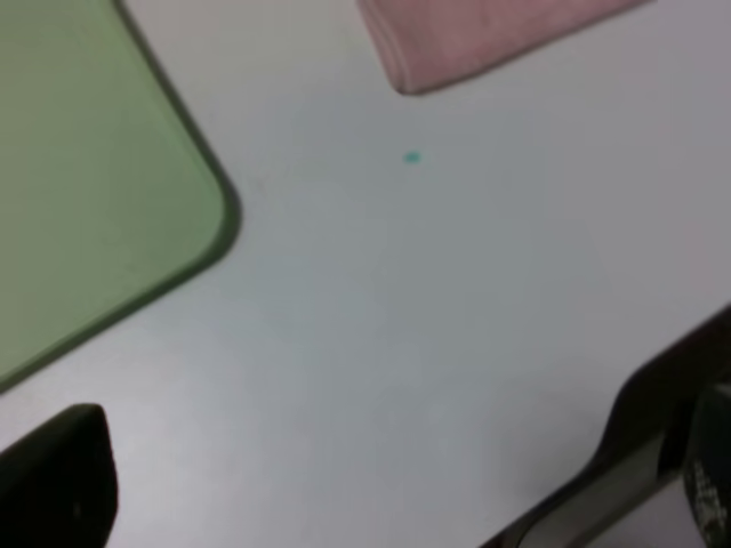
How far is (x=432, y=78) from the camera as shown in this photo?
386 millimetres

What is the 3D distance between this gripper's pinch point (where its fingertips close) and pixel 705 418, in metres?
0.05

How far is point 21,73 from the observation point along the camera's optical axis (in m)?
0.40

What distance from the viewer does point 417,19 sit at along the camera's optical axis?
0.40m

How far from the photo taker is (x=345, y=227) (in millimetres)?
375

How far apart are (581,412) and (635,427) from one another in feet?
0.09

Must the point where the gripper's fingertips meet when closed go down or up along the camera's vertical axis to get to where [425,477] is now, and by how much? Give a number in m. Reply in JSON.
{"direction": "down", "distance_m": 0.069}

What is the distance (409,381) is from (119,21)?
0.27 meters

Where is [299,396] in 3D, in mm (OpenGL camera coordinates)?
(-37, -61, -358)

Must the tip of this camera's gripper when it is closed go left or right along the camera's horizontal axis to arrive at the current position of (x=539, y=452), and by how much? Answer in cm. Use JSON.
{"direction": "right", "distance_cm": 8.0}

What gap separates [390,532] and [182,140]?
23.7 cm

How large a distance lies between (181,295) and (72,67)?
0.15 metres

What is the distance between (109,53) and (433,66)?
0.615 ft

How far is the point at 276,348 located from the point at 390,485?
0.297 ft

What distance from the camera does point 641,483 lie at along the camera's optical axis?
1.136ft

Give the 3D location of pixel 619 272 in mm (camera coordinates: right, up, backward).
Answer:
(129, 3, -362)

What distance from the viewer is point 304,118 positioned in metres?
0.39

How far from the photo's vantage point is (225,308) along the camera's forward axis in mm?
369

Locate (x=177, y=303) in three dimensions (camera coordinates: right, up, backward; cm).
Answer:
(-10.4, -1.3, -37.2)

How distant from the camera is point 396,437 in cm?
35.1

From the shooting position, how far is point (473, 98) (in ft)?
1.27

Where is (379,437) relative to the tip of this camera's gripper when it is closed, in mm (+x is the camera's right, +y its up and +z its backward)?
(1, -51, -228)
